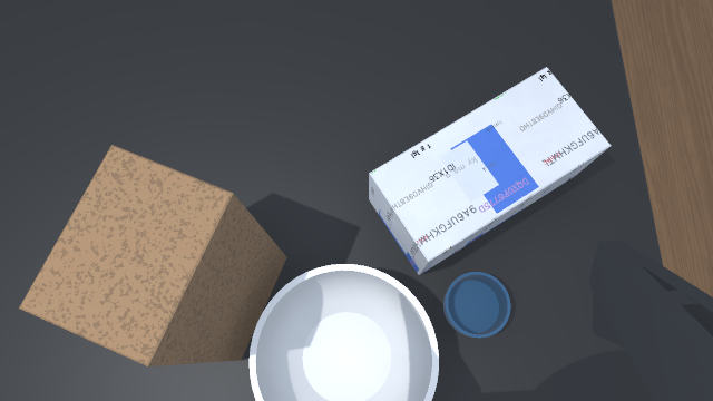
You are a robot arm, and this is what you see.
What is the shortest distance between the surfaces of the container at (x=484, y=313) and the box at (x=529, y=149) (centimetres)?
1.5 centimeters
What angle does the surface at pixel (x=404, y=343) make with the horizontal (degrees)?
52 deg
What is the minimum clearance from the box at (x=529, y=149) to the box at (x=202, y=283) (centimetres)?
6.9 centimeters
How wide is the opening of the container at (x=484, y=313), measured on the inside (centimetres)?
3.7 centimeters
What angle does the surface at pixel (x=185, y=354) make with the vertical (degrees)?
0 deg
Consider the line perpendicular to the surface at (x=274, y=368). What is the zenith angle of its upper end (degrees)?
66 deg
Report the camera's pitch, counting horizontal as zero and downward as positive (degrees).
74 deg
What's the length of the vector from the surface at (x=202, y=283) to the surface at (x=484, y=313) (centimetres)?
19.9 centimeters
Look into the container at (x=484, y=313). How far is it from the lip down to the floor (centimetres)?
1.7 centimeters
